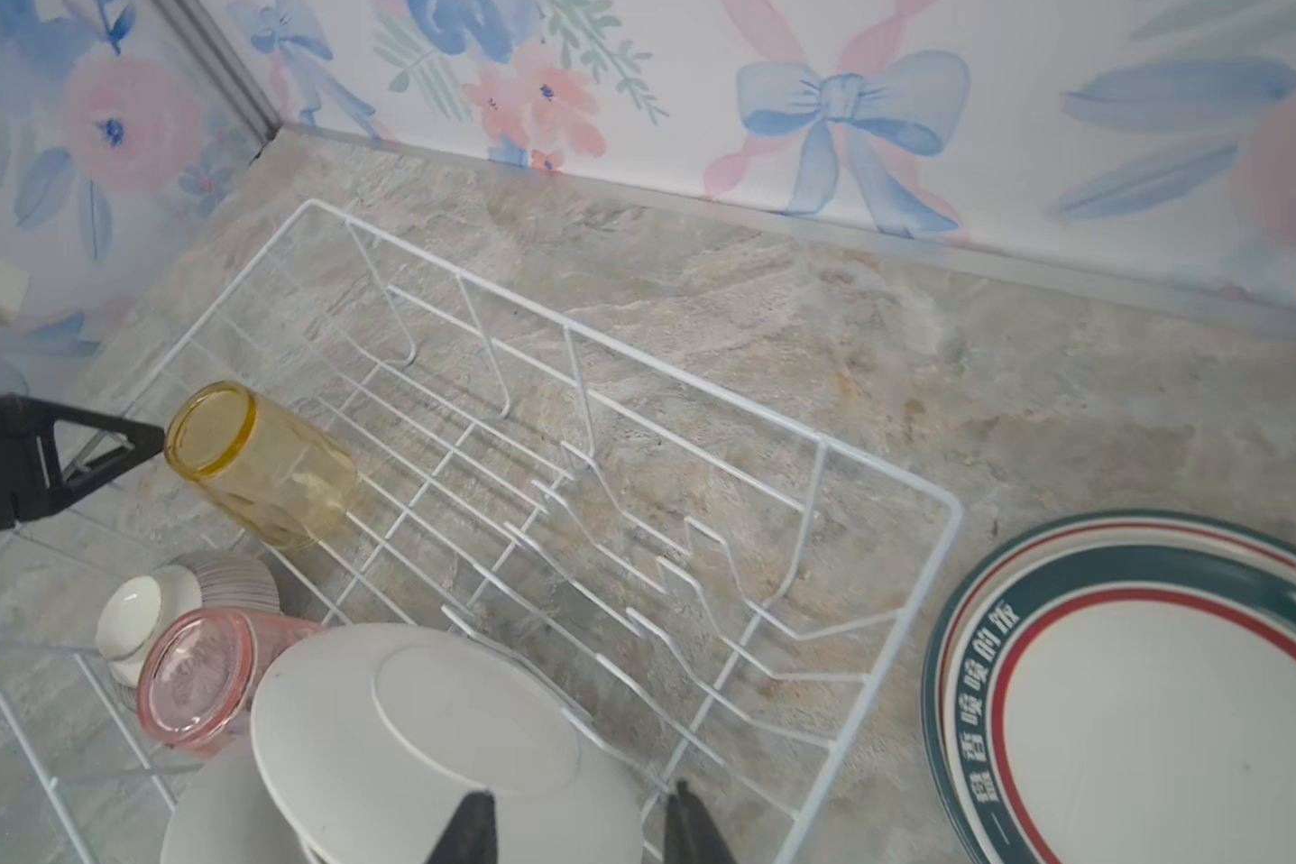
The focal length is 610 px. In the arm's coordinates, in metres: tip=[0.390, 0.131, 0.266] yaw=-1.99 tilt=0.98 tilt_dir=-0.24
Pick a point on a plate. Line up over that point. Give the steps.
Plate: pixel (394, 718)
Spot straight below the gripper: (702, 828)
Offset right in the image ≈ -0.104 m
Offset up in the image ≈ 0.036 m
Image right, in the arm's axes = (cos(yaw), sin(yaw)) = (cos(-1.99), sin(-1.99)) = (-0.407, -0.913)
Image up, in the arm's axes = (-sin(yaw), cos(yaw)) = (0.913, -0.407)
Move = offset right × image right + offset up × image up = -0.104 × (-0.407, -0.913) + 0.036 × (0.913, -0.407) = (0.075, 0.080) m
New position = tip + move = (0.390, 0.131) + (0.075, 0.080) = (0.465, 0.211) m
Length of the move = √(0.075² + 0.080²) = 0.110 m
Lined up before the move (within 0.02 m)? 0.110 ≥ 0.02, so no
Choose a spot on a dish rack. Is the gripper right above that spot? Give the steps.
Dish rack: pixel (599, 515)
Spot straight below the gripper: (702, 828)
Offset right in the image ≈ -0.051 m
Offset up in the image ≈ 0.170 m
Image right, in the arm's axes = (cos(yaw), sin(yaw)) = (cos(-1.99), sin(-1.99)) = (-0.407, -0.913)
Image up, in the arm's axes = (-sin(yaw), cos(yaw)) = (0.913, -0.407)
Move = offset right × image right + offset up × image up = -0.051 × (-0.407, -0.913) + 0.170 × (0.913, -0.407) = (0.176, -0.023) m
New position = tip + move = (0.390, 0.131) + (0.176, -0.023) = (0.566, 0.108) m
Length of the move = √(0.176² + (-0.023)²) = 0.177 m
Lined up (within 0.02 m)? 0.177 ≥ 0.02, so no
